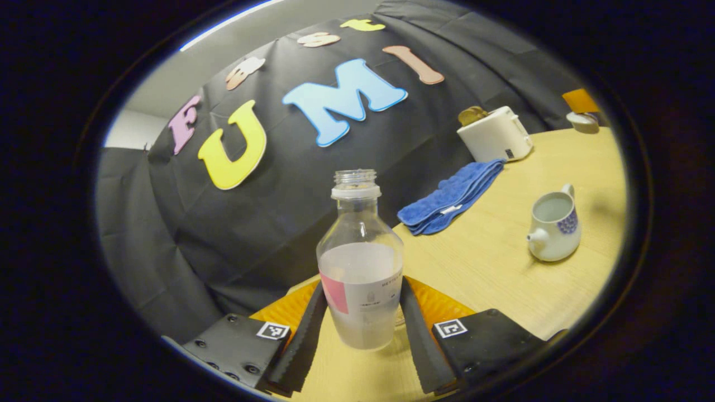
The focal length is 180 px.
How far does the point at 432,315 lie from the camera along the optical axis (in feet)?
0.247

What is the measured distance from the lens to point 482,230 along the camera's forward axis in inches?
11.21

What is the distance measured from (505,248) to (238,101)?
0.945m

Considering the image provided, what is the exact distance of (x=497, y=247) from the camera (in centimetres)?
21.7

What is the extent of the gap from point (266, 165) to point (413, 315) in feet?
1.982

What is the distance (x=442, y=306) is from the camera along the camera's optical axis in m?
0.083

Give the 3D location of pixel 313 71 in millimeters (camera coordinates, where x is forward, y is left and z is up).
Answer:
(483, 172, 573)

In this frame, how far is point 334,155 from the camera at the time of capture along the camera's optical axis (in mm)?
533

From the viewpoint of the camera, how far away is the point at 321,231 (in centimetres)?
57.6

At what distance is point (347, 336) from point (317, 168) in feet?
1.672

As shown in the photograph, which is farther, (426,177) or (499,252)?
(426,177)

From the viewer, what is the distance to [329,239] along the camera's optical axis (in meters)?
0.111

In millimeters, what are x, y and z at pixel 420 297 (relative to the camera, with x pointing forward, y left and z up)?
(100, -41, -71)

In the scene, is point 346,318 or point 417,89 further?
point 417,89

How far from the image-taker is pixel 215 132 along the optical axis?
50.1cm

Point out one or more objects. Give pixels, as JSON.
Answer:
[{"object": "bench", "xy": [503, 280]}]

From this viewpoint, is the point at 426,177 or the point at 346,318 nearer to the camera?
the point at 346,318

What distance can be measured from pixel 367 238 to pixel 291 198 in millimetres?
500
